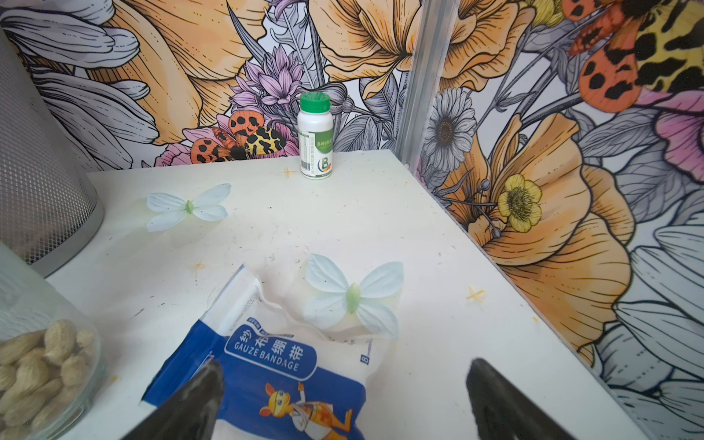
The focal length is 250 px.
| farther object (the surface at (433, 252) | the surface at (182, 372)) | the surface at (433, 252) |
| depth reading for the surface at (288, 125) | 420 millimeters |
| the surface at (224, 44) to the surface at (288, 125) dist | 129 millimeters |
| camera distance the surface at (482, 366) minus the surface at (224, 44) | -243 millimeters |
